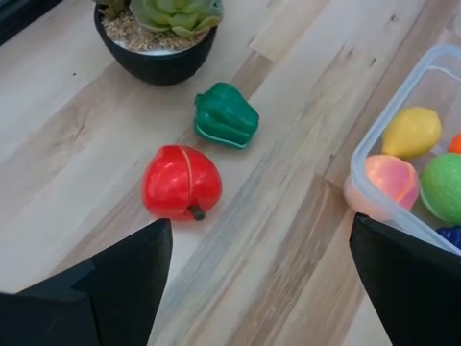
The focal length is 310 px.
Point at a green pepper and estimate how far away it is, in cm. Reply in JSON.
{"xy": [226, 114], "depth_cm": 25.1}
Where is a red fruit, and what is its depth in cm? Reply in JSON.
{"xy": [181, 181], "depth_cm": 21.5}
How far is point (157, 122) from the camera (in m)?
0.28
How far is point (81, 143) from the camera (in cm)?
27.0
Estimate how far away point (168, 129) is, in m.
0.28
